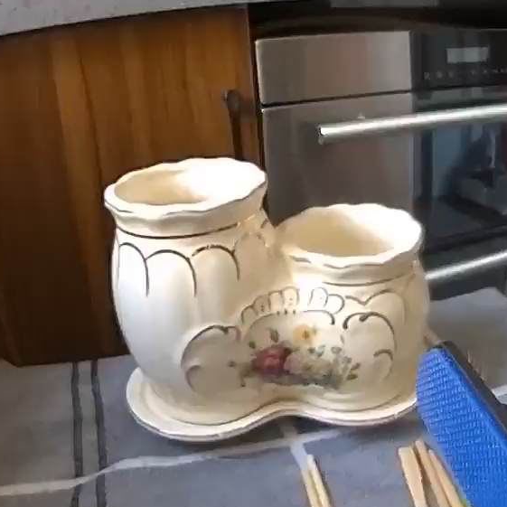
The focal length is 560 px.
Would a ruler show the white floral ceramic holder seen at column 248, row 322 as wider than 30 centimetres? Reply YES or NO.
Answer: NO
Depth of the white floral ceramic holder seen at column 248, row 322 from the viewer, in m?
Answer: The camera is 0.271 metres from the white floral ceramic holder seen at column 248, row 322.
